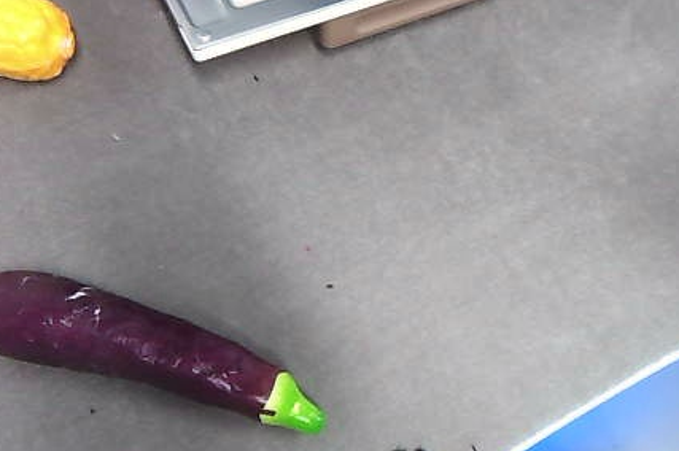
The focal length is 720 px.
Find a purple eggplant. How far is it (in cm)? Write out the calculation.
Pixel: (128, 342)
Edge pixels: (139, 382), (158, 310)
Apparent span = √((158 − 139)² + (382 − 310)²) = 74 px
Real span ≈ 3.4 cm
Depth = focal length × real span / apparent span = 720 × 3.4 / 74 = 33.1 cm
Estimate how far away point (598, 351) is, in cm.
39.0
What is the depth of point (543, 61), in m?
0.45
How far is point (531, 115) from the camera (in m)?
0.43
